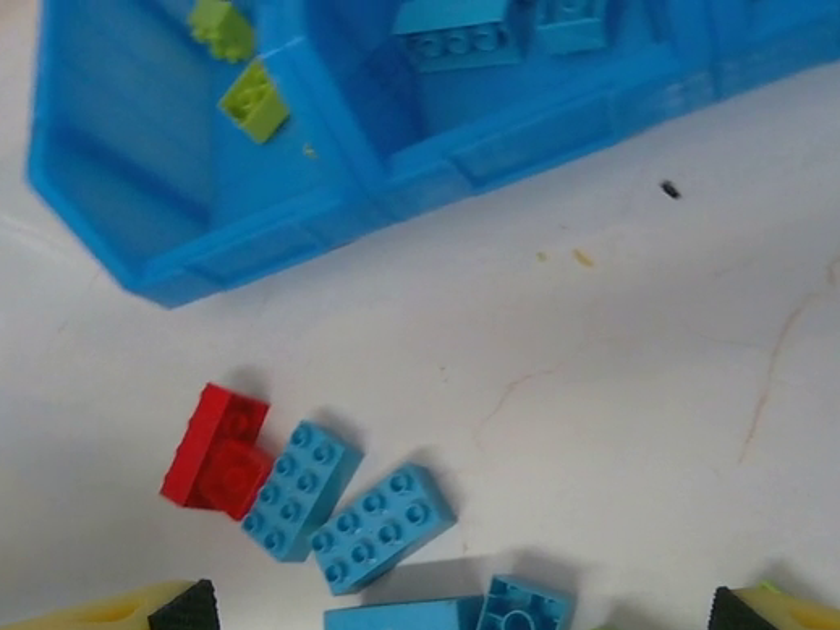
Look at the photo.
Which side of the red lego @ 225,413 is its far side from the gripper, right or left, as the camera sees it? -> Left
From the camera's view, which way, right or left, would the gripper need to slide to meet the blue brick @ 308,478? -> Left
